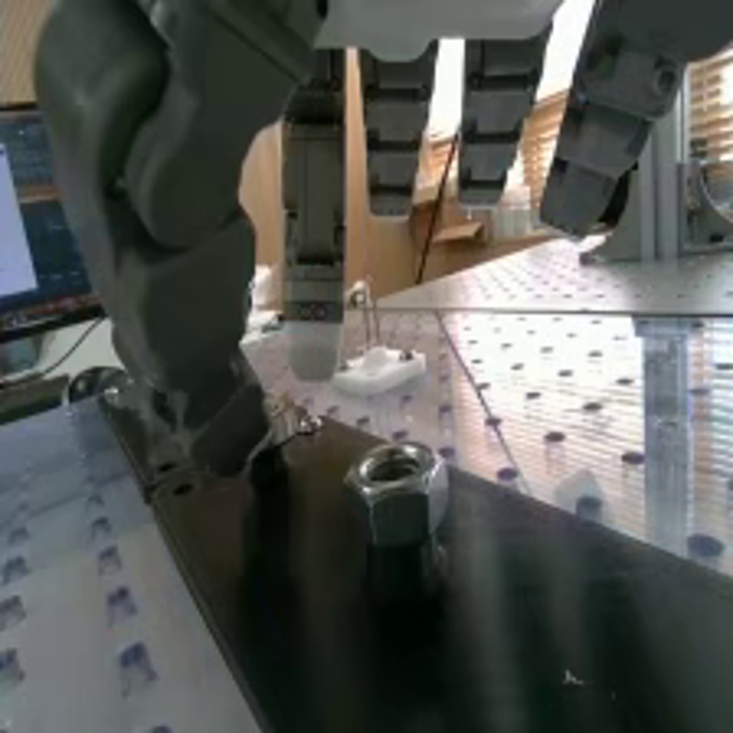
the spot at pixel (446,528) minus the nut at pixel (397,492) depth	2.2 centimetres
depth to the spot at pixel (459,571)	9.1 centimetres
the spot at pixel (515,197)–the nut at pixel (397,492) distance	297.3 centimetres
the spot at pixel (512,214) ↔ the spot at pixel (70,629) distance	296.2 centimetres
viewer distance to the spot at pixel (515,197)	279.9 centimetres
estimated 3D distance, the spot at pixel (407,499) to the spot at pixel (446,528)	2.7 centimetres
est. distance the spot at pixel (407,659) to the spot at pixel (459,571)	2.1 centimetres
